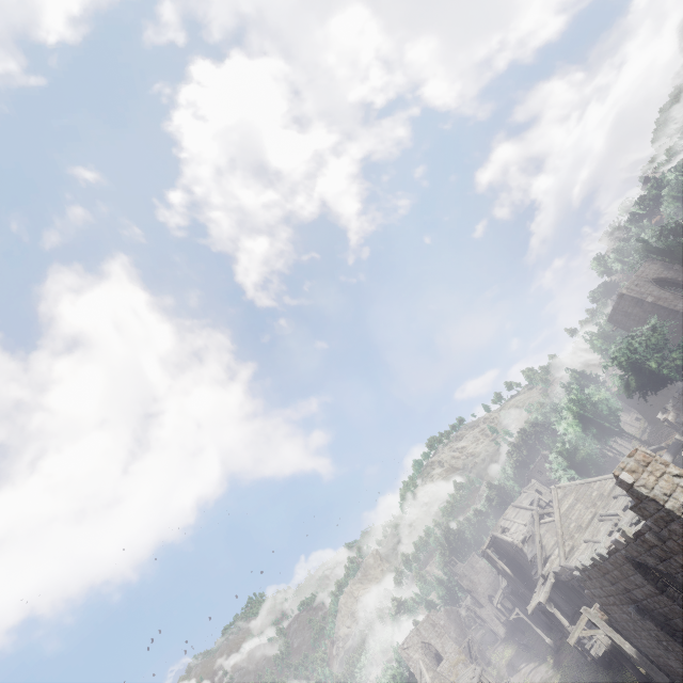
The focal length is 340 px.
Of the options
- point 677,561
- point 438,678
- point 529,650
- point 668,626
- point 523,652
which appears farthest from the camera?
point 523,652

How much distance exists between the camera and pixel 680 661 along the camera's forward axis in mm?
14484

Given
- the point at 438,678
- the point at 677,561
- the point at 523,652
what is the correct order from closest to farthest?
the point at 677,561 < the point at 438,678 < the point at 523,652

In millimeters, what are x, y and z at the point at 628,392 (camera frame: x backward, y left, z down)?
(-27688, -23232, 4110)

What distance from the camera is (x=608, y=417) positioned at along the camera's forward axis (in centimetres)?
3491

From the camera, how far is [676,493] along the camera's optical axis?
913 cm

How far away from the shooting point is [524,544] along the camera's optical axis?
127 feet

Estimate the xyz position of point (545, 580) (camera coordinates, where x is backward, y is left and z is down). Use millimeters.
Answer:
(-27375, -16382, 19120)

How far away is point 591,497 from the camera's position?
2553 cm

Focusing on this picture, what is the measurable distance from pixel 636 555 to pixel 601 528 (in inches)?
575

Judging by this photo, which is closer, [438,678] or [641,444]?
[438,678]

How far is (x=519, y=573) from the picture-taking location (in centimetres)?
4469

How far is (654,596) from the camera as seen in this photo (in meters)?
12.8

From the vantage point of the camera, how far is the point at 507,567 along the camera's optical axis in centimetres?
4541

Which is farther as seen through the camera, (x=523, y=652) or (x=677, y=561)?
(x=523, y=652)

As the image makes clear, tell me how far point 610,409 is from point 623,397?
865 centimetres

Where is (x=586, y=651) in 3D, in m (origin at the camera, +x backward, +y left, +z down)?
(-24.00, -17.21, 21.79)

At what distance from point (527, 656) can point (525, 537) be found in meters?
19.0

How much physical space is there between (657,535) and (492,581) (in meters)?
70.6

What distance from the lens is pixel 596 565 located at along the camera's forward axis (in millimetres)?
14625

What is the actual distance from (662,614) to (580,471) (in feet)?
87.5

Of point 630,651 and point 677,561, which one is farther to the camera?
point 630,651

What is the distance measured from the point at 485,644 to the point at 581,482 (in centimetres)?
6422
